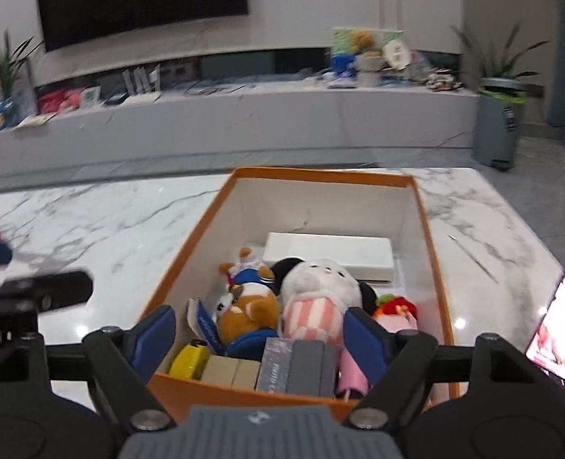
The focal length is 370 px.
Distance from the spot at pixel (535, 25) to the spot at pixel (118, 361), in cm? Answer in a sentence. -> The 3D distance between the spot at pixel (118, 361) and the spot at pixel (535, 25) comes to 245.6 centimeters.
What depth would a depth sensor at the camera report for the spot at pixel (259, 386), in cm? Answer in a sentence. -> From the lens, the spot at pixel (259, 386) is about 25.3 centimeters away.
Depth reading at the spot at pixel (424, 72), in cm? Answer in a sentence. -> The spot at pixel (424, 72) is at a depth of 172.6 centimeters.
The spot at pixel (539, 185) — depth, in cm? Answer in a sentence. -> From where the picture was taken, the spot at pixel (539, 185) is about 145.8 centimeters away.
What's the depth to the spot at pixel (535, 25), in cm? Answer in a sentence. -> The camera sees the spot at pixel (535, 25) at a depth of 155.6 centimeters.
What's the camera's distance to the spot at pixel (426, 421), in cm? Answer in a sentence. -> The scene depth at the spot at pixel (426, 421) is 5.5 centimeters.
